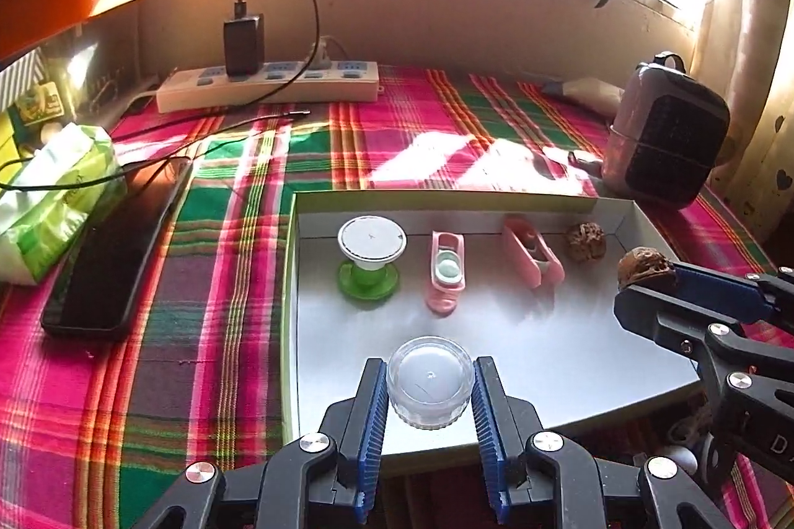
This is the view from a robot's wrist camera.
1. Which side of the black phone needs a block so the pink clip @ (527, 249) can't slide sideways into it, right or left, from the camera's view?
Right
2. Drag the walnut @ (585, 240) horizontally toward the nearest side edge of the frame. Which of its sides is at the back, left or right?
Left
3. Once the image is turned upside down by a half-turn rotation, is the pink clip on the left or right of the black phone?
Left
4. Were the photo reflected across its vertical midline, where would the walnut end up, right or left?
Left
